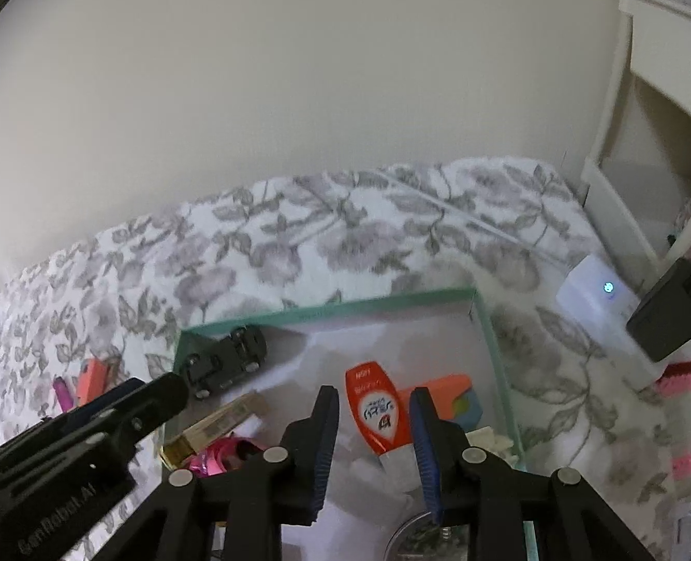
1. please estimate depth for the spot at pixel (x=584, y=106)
The distance from the camera to the spot at pixel (x=584, y=106) is 273mm.
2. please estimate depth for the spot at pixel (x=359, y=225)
The distance from the camera to the spot at pixel (x=359, y=225) is 300mm.
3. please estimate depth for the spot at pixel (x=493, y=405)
The distance from the camera to the spot at pixel (x=493, y=405) is 175mm.
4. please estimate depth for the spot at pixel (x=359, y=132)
The distance from the camera to the spot at pixel (x=359, y=132) is 343mm.
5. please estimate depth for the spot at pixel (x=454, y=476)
The distance from the camera to the spot at pixel (x=454, y=476) is 63mm.
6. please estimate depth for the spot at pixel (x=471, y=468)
The distance from the camera to the spot at pixel (x=471, y=468) is 62mm.
